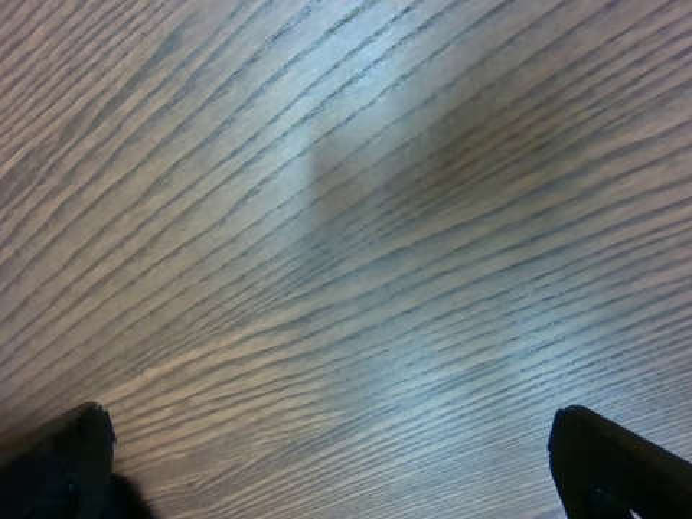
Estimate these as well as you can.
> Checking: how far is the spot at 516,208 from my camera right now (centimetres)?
18.9
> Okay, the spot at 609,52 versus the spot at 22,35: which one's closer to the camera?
spot at 609,52
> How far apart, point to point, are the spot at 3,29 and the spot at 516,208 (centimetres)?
22.7
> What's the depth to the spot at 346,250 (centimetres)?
20.6
